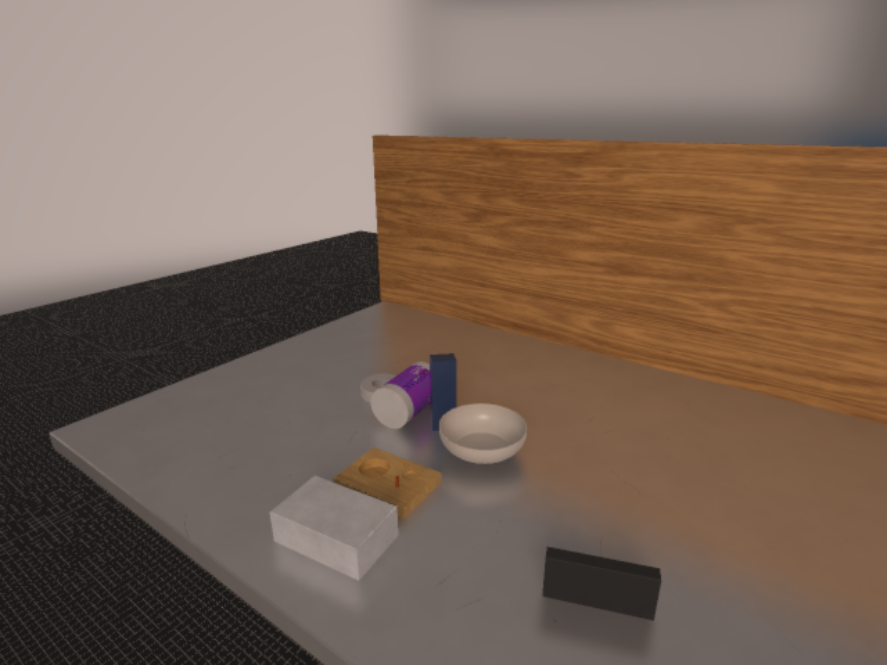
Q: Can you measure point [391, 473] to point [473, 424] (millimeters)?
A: Approximately 155 mm.
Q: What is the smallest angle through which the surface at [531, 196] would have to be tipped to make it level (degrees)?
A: Approximately 90 deg.
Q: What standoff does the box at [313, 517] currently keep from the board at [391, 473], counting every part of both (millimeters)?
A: Approximately 25 mm.
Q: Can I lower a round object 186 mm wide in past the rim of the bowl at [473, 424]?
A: No.
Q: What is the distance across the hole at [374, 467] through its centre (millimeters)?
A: Approximately 38 mm.
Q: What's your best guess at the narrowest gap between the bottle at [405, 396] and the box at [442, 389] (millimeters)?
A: Approximately 12 mm.
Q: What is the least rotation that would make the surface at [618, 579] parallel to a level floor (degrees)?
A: Approximately 89 deg.
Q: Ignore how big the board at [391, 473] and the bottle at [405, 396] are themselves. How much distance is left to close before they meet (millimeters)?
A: Approximately 67 mm.
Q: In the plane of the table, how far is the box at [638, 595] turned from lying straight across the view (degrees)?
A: Approximately 16 deg.
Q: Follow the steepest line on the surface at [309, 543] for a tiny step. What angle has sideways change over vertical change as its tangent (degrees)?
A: Approximately 0 deg.
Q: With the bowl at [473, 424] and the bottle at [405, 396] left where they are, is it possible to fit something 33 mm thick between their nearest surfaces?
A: Yes.
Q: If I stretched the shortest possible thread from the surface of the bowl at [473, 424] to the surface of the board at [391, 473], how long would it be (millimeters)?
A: Approximately 33 mm.
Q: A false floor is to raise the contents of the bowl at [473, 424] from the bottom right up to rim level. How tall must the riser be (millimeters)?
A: Approximately 35 mm.
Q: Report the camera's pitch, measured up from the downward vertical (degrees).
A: Approximately 68 deg.
